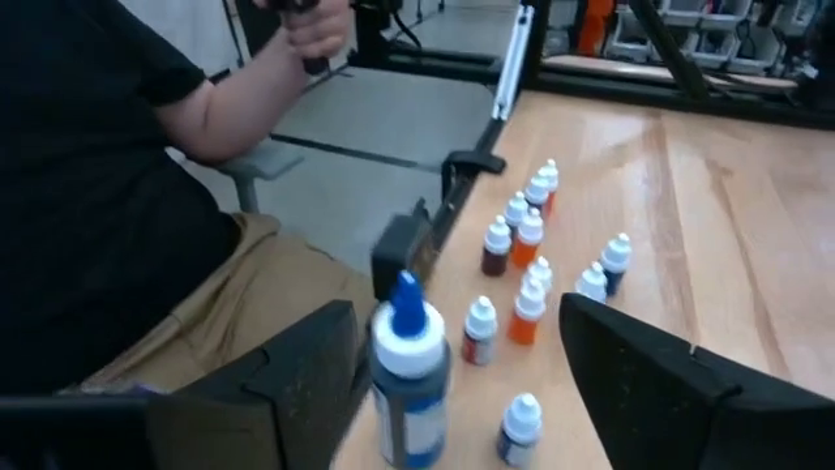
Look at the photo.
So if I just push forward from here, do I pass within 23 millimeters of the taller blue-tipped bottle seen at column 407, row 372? no
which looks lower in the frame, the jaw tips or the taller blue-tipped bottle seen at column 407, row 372 In the frame, the taller blue-tipped bottle seen at column 407, row 372 appears lower than the jaw tips.
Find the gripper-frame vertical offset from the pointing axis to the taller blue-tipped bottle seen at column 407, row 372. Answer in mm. Move 48 millimeters down.
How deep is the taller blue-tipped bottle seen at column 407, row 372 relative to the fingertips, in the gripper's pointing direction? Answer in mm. 36 millimeters along the approach axis.
